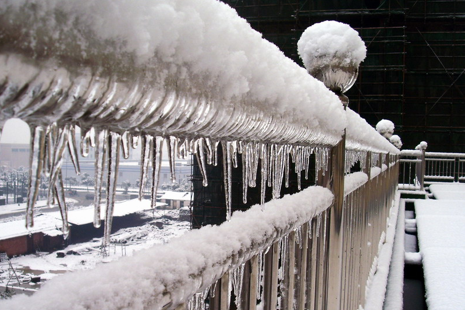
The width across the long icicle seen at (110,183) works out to 1.0 cm.
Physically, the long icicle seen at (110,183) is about 12.5 cm in length.
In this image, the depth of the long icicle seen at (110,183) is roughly 64.7 cm.
